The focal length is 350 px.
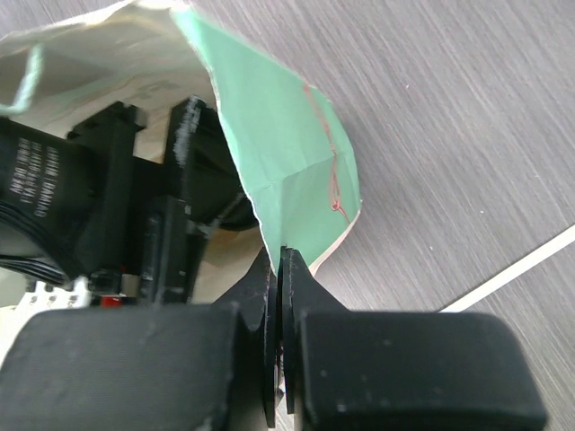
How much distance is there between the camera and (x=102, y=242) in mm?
144

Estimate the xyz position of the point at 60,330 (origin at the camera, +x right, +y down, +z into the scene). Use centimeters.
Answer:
(-2.2, 1.1, 3.4)

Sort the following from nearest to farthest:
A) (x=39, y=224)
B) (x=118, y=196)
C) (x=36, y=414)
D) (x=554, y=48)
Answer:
(x=36, y=414) → (x=39, y=224) → (x=118, y=196) → (x=554, y=48)

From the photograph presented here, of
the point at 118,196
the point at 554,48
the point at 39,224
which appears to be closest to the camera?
the point at 39,224

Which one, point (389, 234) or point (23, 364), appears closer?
point (23, 364)

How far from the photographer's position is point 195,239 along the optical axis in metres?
0.18

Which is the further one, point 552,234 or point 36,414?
point 552,234

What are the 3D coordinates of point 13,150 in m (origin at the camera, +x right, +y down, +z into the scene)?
(-0.103, -0.024, 0.130)

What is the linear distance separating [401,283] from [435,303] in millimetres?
41

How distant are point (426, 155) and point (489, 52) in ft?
0.41

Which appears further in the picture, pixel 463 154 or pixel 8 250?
pixel 463 154

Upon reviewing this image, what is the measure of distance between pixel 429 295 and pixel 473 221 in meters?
0.09

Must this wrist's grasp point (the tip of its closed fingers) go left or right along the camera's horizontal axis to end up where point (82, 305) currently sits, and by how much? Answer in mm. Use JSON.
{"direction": "left", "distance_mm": 86}

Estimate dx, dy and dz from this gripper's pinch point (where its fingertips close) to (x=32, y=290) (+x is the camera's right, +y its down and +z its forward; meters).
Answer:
(-0.119, 0.018, 0.016)

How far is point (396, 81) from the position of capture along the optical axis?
0.38 m

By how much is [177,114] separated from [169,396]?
0.603 ft

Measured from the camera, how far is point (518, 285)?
36.1cm

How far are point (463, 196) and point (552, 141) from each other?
104 mm

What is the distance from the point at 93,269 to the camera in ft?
0.47

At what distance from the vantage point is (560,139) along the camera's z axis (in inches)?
13.97

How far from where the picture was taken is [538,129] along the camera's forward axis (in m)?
0.36

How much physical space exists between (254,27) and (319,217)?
30.3 centimetres

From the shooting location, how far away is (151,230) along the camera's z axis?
15.5 centimetres

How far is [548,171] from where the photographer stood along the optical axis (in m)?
0.36

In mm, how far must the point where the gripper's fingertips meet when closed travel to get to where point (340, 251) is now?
244

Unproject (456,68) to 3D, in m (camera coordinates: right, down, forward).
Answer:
(0.177, -0.154, 0.368)

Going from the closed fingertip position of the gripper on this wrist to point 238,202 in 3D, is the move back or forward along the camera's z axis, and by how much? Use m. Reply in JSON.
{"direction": "forward", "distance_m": 0.092}
